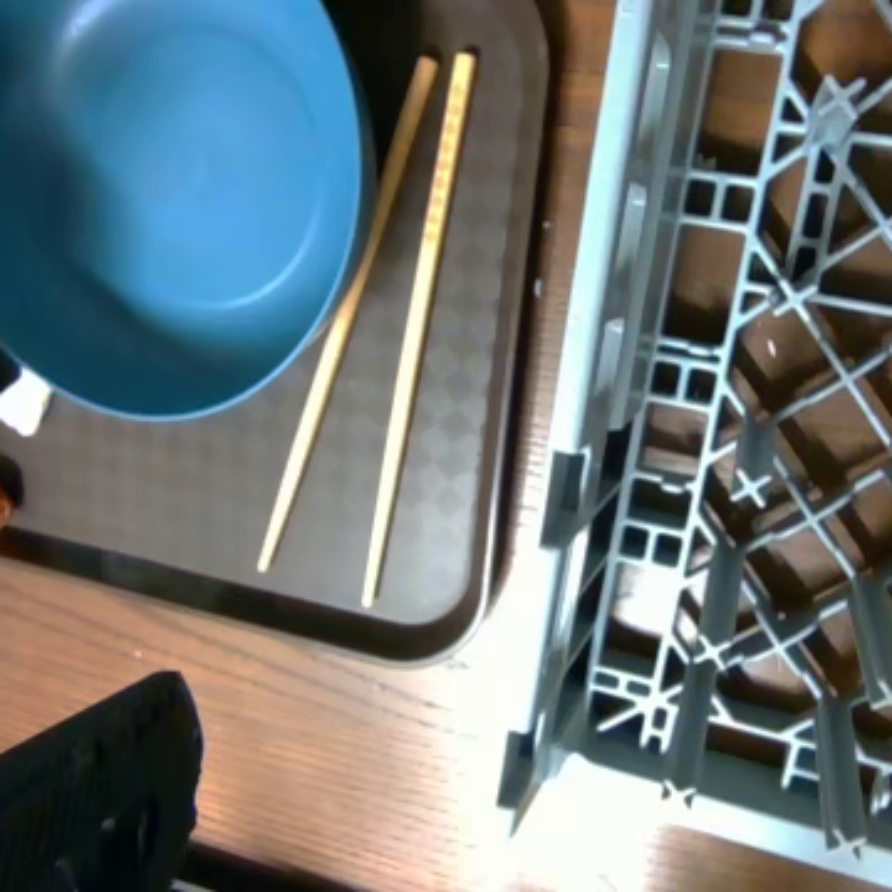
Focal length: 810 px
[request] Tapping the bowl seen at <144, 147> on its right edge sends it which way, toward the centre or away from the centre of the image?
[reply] Away from the centre.
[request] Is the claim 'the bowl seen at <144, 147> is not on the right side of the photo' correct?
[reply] Yes.
